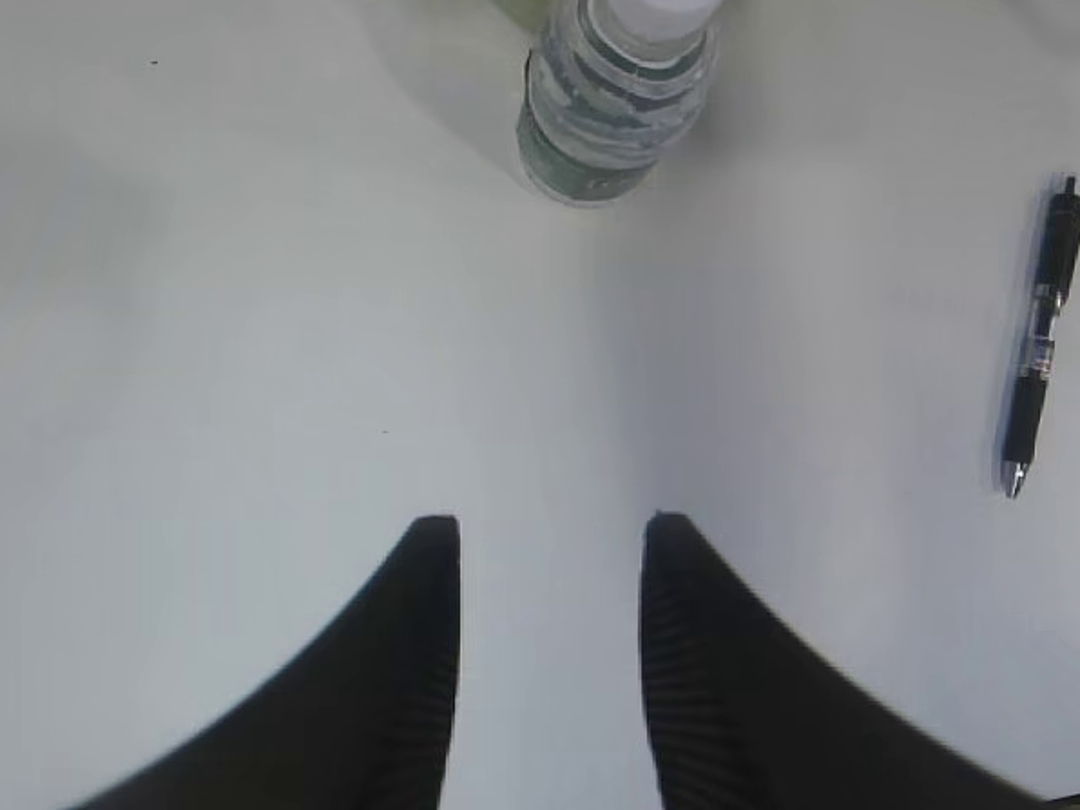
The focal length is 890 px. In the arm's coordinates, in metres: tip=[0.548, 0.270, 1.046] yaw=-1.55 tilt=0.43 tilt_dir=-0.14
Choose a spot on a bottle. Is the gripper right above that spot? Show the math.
Bottle: pixel (620, 66)
Where the gripper would land: (496, 458)
Error right in the picture ≈ 0.030 m
Error up in the picture ≈ 0.122 m
Picture right, in the arm's axes = (cos(yaw), sin(yaw)) = (cos(-1.55), sin(-1.55)) = (0.021, -1.000)
Picture up, in the arm's axes = (-sin(yaw), cos(yaw)) = (1.000, 0.021)
Move = error right × picture right + error up × picture up = 0.030 × (0.021, -1.000) + 0.122 × (1.000, 0.021) = (0.123, -0.027) m
New position = tip + move = (0.548, 0.270) + (0.123, -0.027) = (0.671, 0.243) m
Distance to move = √(0.123² + (-0.027)²) = 0.126 m
Lined up (within 0.02 m)? 0.126 ≥ 0.02, so no
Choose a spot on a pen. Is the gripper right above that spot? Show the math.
Pen: pixel (1068, 211)
Where the gripper would land: (496, 458)
Error right in the picture ≈ 0.255 m
Error up in the picture ≈ 0.114 m
Picture right, in the arm's axes = (cos(yaw), sin(yaw)) = (cos(-1.55), sin(-1.55)) = (0.021, -1.000)
Picture up, in the arm's axes = (-sin(yaw), cos(yaw)) = (1.000, 0.021)
Move = error right × picture right + error up × picture up = 0.255 × (0.021, -1.000) + 0.114 × (1.000, 0.021) = (0.119, -0.253) m
New position = tip + move = (0.548, 0.270) + (0.119, -0.253) = (0.667, 0.017) m
Distance to move = √(0.119² + (-0.253)²) = 0.280 m
Lined up (within 0.02 m)? 0.280 ≥ 0.02, so no
